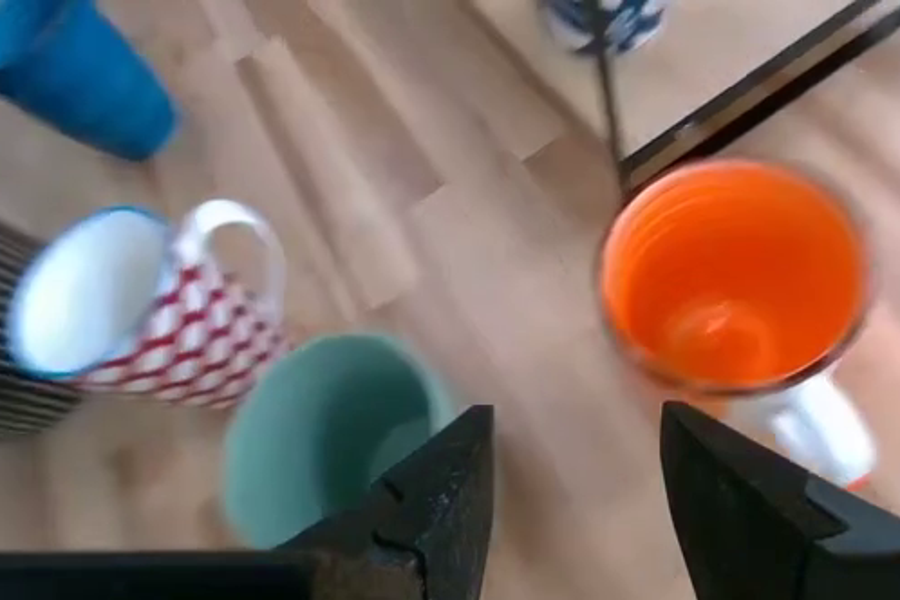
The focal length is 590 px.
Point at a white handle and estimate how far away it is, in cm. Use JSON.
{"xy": [817, 427], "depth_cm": 18.4}
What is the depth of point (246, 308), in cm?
30.2
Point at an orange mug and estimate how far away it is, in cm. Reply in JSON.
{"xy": [734, 261], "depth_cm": 24.1}
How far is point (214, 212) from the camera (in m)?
0.274
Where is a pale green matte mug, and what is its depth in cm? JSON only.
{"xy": [347, 405], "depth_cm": 26.6}
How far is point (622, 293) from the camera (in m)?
0.209
